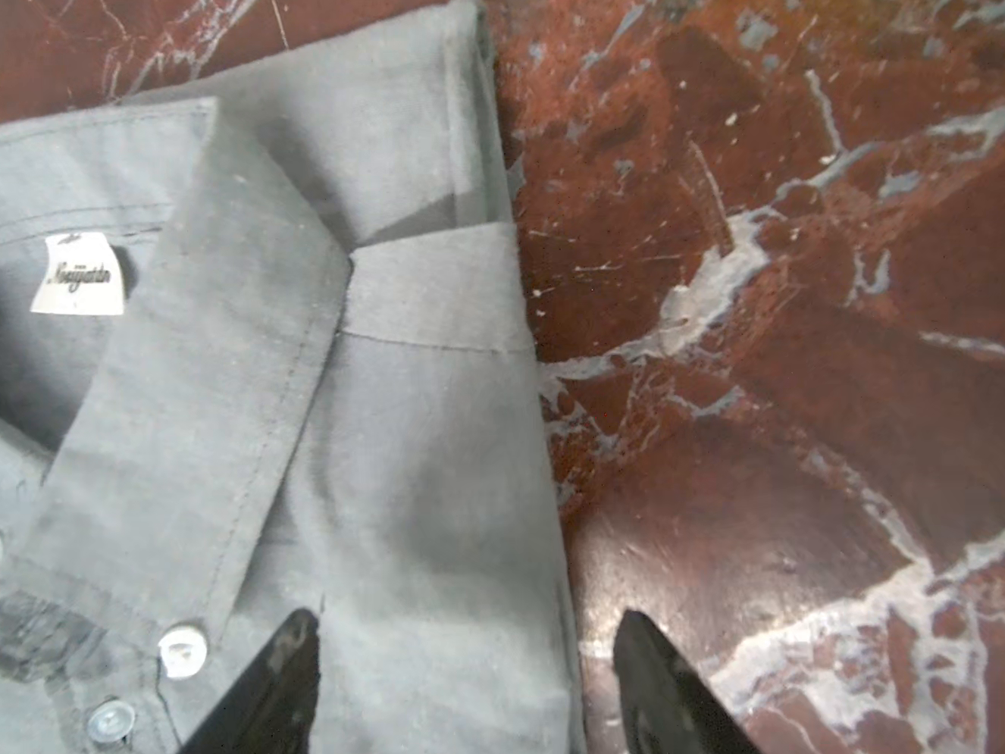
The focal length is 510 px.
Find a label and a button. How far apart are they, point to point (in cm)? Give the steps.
Label: at (82, 289), depth ≈ 15.3 cm
Button: at (184, 642), depth ≈ 12.4 cm
Offset in the image plane ≈ 9.5 cm
Depth offset = 15.3 - 12.4 = 2.9 cm
Distance = sqrt(offset in the image plane^2 + depth offset^2) = sqrt(9.5^2 + 2.9^2) = 9.9 cm
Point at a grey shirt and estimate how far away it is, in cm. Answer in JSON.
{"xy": [249, 449], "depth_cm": 12.6}
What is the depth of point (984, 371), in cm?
11.5
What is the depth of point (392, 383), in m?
0.127
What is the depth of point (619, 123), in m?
0.137
